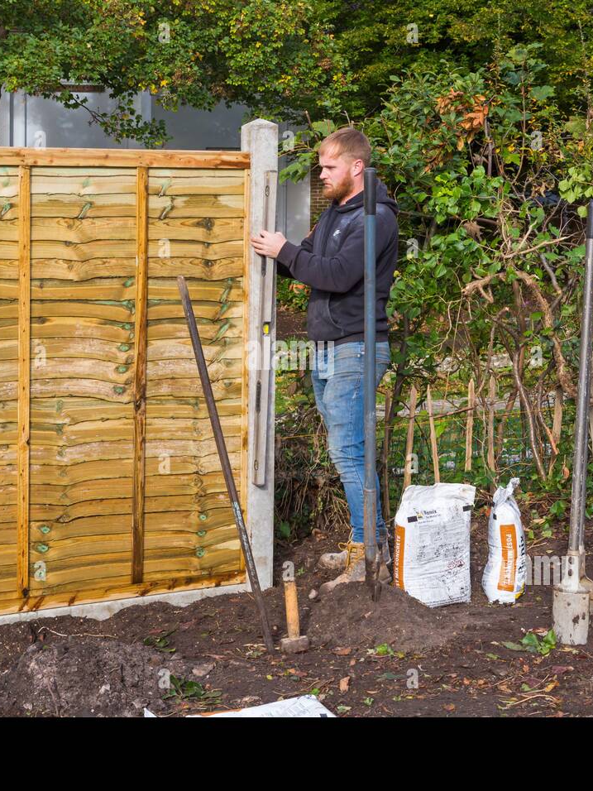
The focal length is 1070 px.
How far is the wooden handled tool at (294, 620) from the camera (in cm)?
435.2
